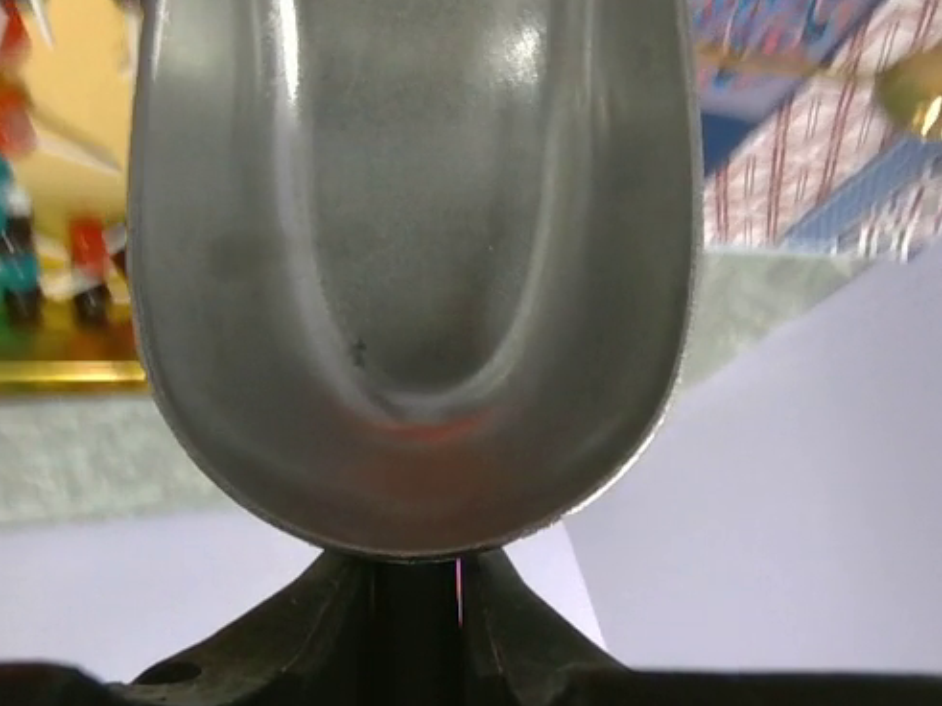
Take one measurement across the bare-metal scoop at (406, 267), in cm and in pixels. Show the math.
True size ≈ 8.0 cm
Edge pixels: (131, 267), (693, 267)
Size in pixels = 693 − 131 = 562 px
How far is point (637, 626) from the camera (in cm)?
69.0
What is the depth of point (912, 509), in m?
0.487
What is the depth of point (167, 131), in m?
0.109
